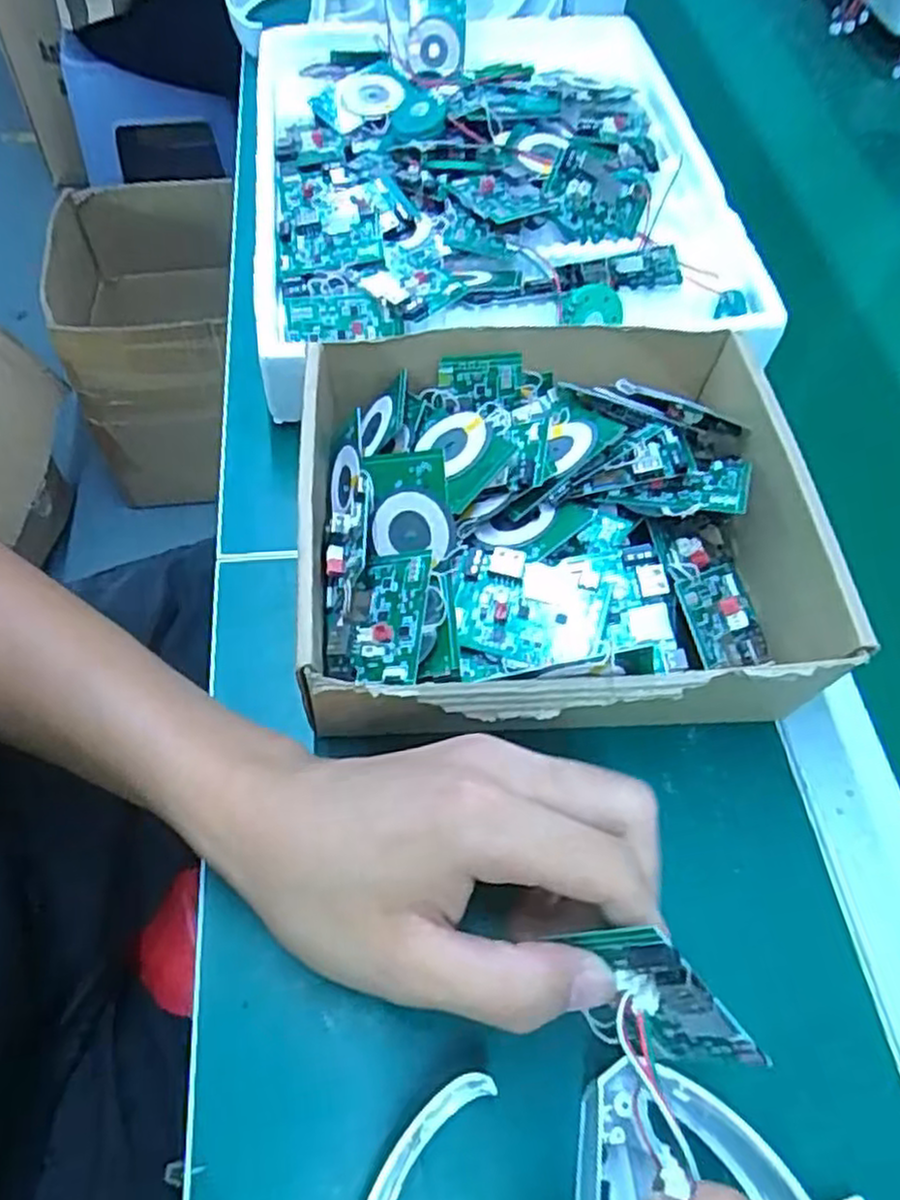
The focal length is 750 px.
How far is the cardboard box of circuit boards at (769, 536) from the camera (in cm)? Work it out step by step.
Edges: (295, 635), (876, 635)
Real size ≈ 26.1 cm
Size in pixels = 876 − 295 = 581 px
Depth = focal length × real size / size in pixels = 750 × 26.1 / 581 = 33.7 cm
